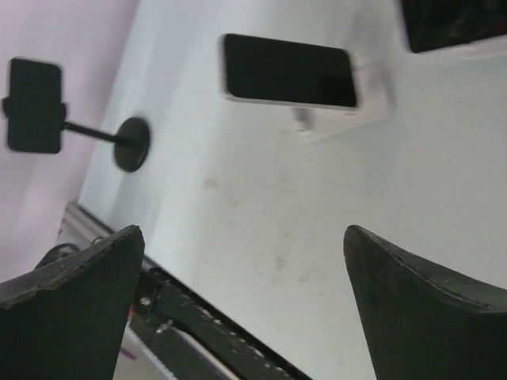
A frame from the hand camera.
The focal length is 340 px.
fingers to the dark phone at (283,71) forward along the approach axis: 0.220 m
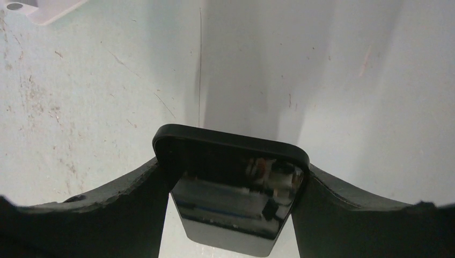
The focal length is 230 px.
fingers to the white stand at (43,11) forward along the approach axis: 0.097 m
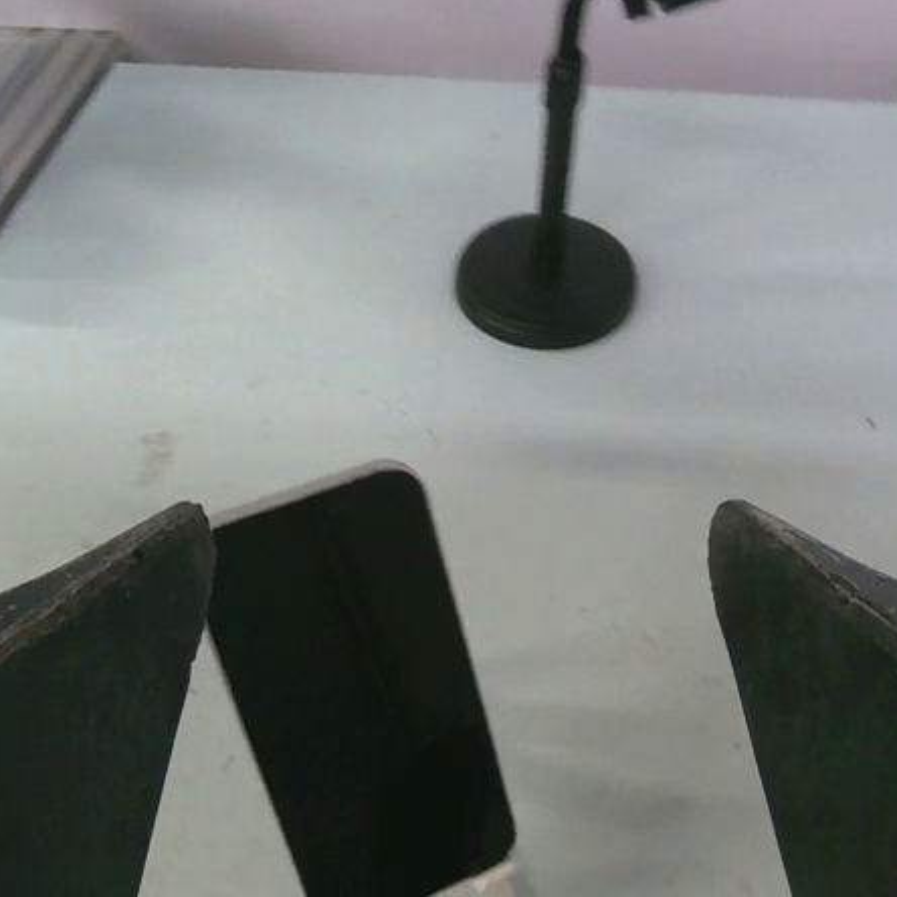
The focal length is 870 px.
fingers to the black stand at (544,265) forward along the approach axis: 0.320 m
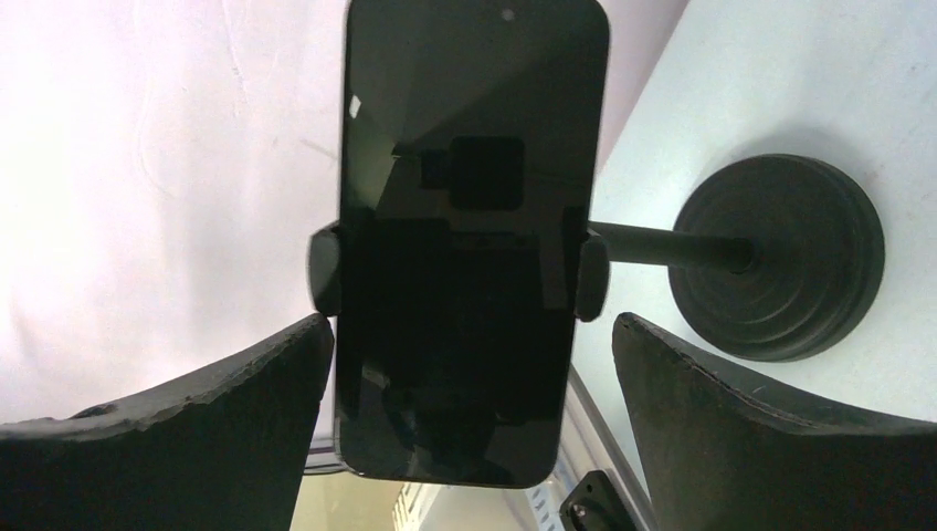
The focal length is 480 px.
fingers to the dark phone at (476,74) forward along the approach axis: 0.037 m
